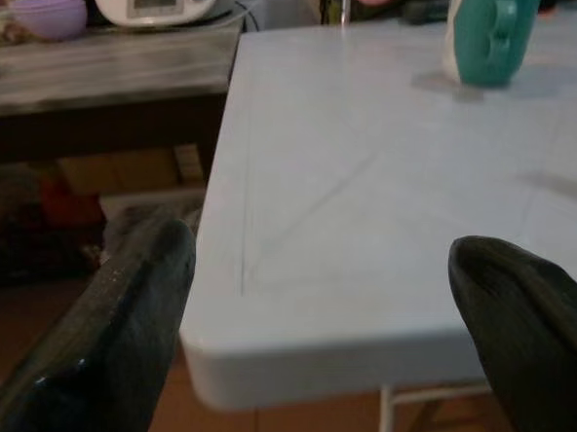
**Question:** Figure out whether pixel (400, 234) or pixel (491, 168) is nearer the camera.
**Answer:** Pixel (400, 234).

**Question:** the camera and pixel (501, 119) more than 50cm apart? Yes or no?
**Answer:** No.

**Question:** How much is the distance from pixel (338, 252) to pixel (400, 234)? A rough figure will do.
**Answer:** ~4cm.

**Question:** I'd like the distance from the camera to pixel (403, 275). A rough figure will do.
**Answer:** ~19cm.

